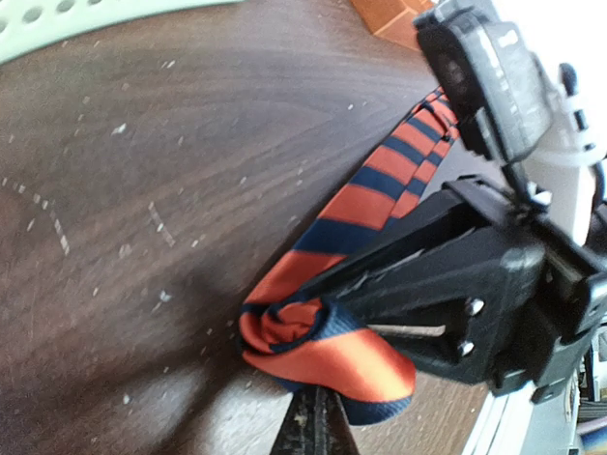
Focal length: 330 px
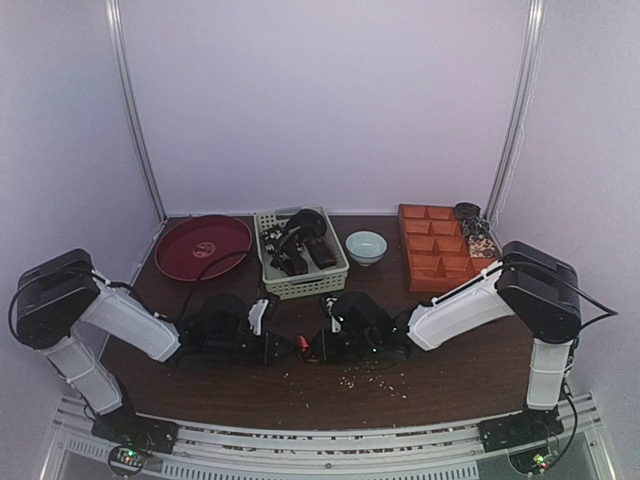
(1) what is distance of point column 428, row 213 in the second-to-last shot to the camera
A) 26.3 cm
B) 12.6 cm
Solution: B
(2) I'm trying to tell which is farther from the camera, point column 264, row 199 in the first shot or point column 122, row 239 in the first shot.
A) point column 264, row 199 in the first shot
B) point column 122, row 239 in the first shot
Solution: A
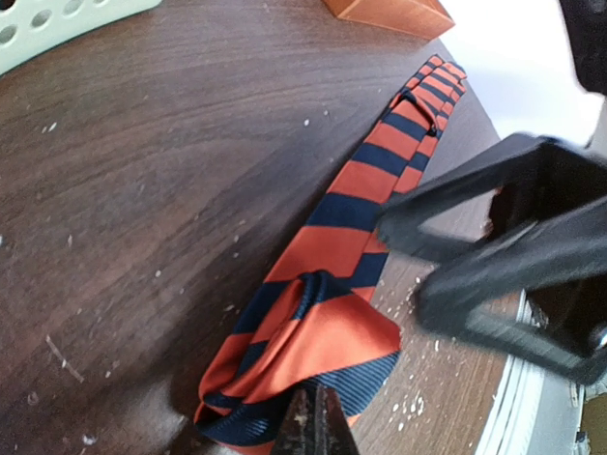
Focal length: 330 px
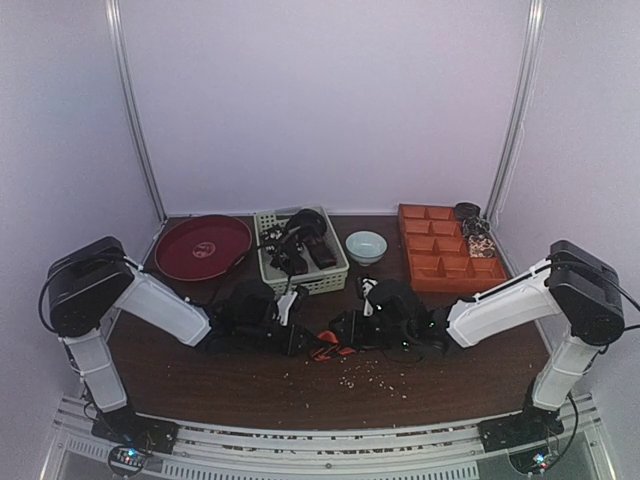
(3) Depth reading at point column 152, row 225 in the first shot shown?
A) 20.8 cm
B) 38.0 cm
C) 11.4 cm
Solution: C
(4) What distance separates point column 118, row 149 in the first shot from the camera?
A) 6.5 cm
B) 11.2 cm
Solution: B
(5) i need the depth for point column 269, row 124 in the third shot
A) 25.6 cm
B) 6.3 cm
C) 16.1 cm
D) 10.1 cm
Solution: C
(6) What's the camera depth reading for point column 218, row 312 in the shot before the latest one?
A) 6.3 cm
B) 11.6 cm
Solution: B
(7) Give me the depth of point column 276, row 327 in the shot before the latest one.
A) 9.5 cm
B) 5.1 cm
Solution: A
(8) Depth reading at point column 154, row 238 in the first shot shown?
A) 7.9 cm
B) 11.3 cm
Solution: B
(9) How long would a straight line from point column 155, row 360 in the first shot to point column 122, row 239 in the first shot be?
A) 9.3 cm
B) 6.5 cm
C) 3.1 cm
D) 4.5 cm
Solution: D
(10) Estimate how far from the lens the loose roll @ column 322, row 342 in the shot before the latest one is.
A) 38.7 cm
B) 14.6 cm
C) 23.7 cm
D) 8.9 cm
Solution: D
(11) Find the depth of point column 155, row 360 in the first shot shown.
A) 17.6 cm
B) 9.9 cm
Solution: B
